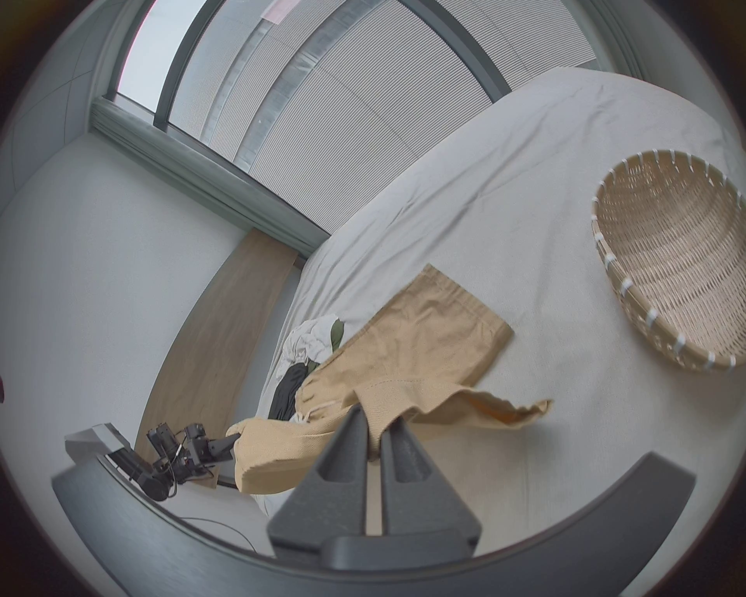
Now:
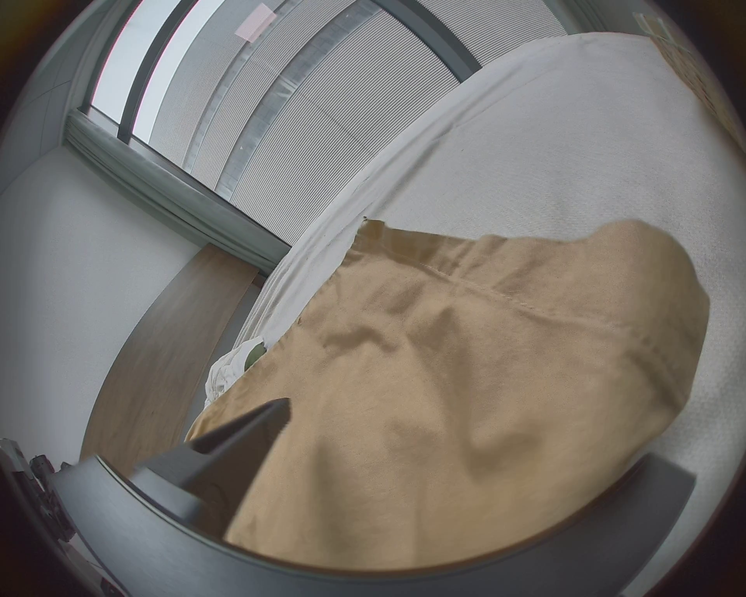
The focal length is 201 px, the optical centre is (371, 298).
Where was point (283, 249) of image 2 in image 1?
[318, 233]
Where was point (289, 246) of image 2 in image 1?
[326, 232]
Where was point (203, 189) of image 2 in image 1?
[248, 179]
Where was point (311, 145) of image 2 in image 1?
[353, 148]
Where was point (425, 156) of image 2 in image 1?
[458, 216]
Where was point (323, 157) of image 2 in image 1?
[363, 159]
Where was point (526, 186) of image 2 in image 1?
[495, 273]
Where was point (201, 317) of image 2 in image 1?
[254, 294]
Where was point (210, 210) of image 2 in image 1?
[258, 200]
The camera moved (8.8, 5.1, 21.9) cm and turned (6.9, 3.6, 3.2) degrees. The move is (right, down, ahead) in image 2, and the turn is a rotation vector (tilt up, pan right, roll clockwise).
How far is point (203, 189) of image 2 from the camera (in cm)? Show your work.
Match in image 1: (248, 179)
Lens distortion: too large to triangulate
Depth by eye ≈ 90.3 cm
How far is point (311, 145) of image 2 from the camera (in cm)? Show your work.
Match in image 1: (353, 148)
Lens distortion: too large to triangulate
Depth by eye ≈ 84.2 cm
